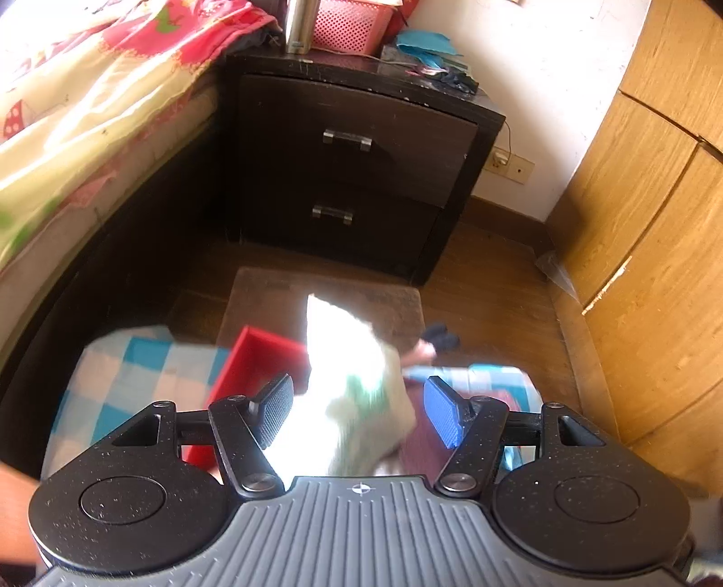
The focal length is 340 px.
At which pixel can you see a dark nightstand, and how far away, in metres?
(357, 181), 0.654 metres

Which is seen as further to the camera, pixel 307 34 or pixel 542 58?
pixel 542 58

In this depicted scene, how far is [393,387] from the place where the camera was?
19.9cm

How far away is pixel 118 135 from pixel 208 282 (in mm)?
453

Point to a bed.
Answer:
(82, 118)

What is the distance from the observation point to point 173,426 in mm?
76

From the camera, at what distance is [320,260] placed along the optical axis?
844 millimetres

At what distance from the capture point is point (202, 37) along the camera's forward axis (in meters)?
0.402

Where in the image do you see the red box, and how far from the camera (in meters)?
[260,361], 0.326 meters

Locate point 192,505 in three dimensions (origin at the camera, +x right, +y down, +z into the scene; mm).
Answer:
(-32, 38, 50)

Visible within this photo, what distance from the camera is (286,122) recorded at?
56.8 centimetres

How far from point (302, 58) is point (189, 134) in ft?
0.831

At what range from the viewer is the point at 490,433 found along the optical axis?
0.079 metres

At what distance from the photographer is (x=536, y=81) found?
2.414 ft

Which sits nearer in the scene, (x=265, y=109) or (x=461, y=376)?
(x=461, y=376)

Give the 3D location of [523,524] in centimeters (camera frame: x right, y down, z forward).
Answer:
(2.9, 3.9, 4.6)

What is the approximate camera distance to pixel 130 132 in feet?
1.053

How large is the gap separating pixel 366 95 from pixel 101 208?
465 millimetres

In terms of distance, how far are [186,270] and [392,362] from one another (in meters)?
0.675

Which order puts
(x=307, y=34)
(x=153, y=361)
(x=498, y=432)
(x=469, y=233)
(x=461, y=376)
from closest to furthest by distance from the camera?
(x=498, y=432)
(x=153, y=361)
(x=461, y=376)
(x=307, y=34)
(x=469, y=233)
